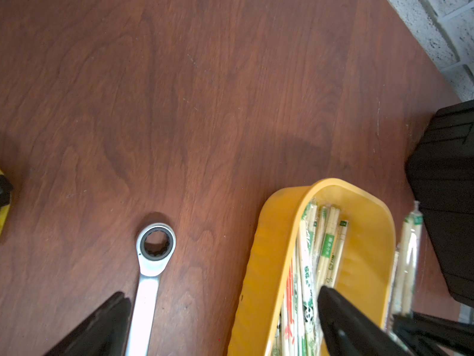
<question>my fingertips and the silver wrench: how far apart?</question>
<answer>~89 mm</answer>
